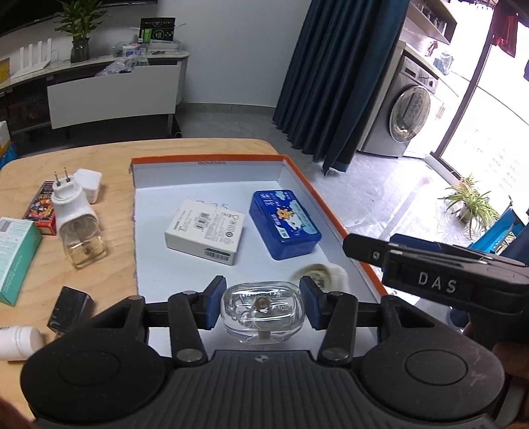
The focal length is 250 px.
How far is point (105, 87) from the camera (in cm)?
74.6
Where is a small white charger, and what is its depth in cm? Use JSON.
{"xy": [88, 185], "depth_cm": 25.8}
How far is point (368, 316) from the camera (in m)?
0.091
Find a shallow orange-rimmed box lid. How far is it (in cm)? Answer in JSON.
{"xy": [205, 159], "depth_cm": 32.8}
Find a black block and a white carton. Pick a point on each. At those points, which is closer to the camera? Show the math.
Black block: at (69, 307), depth ~ 15.9 cm
White carton: at (205, 233), depth ~ 25.2 cm
Depths: 15.9 < 25.2
Answer: black block
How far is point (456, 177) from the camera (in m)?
1.952
